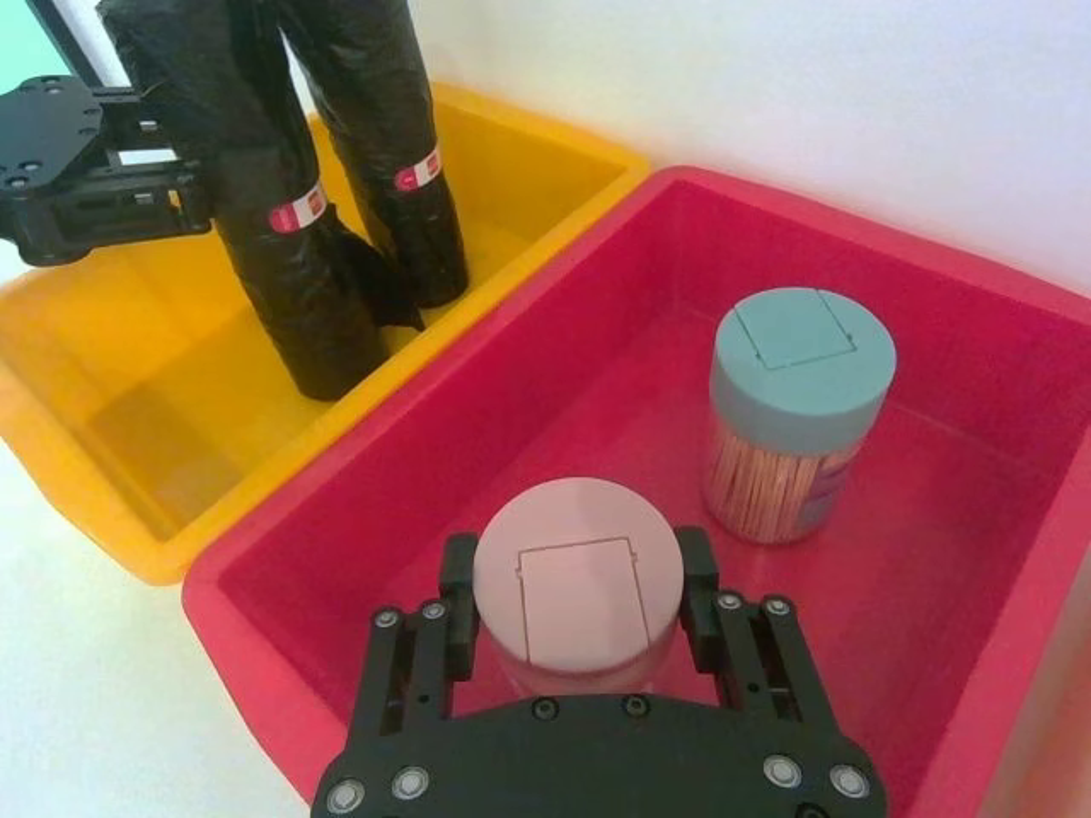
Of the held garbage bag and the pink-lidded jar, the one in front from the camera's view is the pink-lidded jar.
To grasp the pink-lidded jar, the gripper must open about 4.7 cm.
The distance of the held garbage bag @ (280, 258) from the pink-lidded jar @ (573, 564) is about 16.0 cm.
